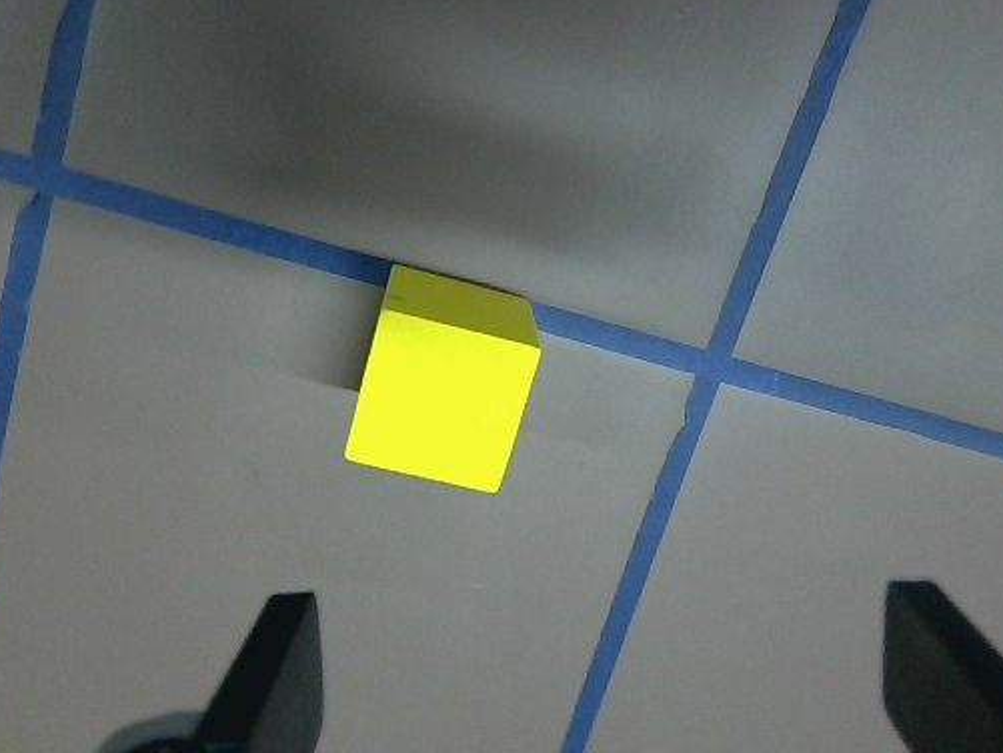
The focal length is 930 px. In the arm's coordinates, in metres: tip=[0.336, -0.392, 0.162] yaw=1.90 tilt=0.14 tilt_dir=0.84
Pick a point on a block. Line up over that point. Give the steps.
Block: at (443, 377)
Going straight down, the gripper lands at: (539, 373)
Gap right in the picture ~ -0.029 m
Gap up in the picture ~ 0.001 m
Picture right, in the arm's axes = (cos(yaw), sin(yaw)) = (cos(1.90), sin(1.90)) = (-0.323, 0.946)
Picture up, in the arm's axes = (-sin(yaw), cos(yaw)) = (-0.946, -0.323)
Move = gap right * picture right + gap up * picture up = -0.029 * (-0.323, 0.946) + 0.001 * (-0.946, -0.323) = (0.008, -0.028) m
Goal = tip + move = (0.336, -0.392) + (0.008, -0.028) = (0.344, -0.420) m
Length of the move = sqrt(0.008**2 + (-0.028)**2) = 0.029 m
Lined up to begin with (within 0.02 m)? 0.029 >= 0.02, so no
